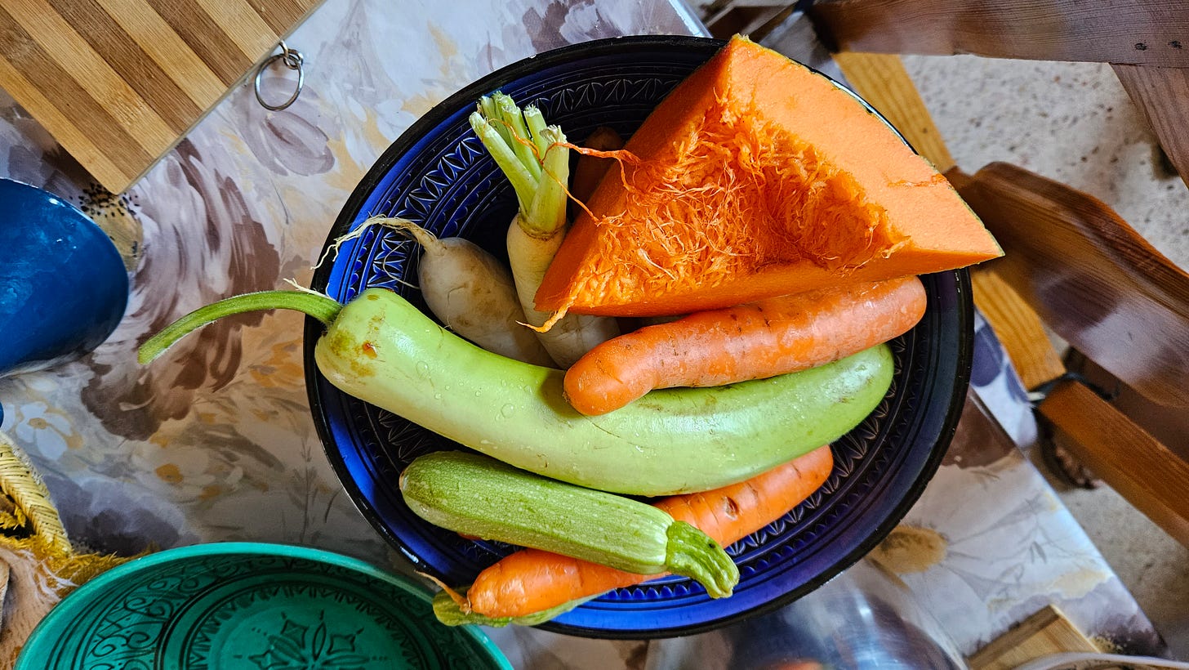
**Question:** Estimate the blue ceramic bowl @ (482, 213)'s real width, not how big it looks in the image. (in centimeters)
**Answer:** about 29.0 cm

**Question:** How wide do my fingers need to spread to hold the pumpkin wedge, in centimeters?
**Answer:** about 10.8 cm

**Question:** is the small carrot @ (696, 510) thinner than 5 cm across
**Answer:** yes

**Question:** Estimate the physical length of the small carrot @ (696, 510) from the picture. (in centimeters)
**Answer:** about 18.8 cm

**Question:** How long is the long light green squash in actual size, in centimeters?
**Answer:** about 30.6 cm

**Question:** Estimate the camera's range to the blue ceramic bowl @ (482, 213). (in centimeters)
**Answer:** about 40.5 cm

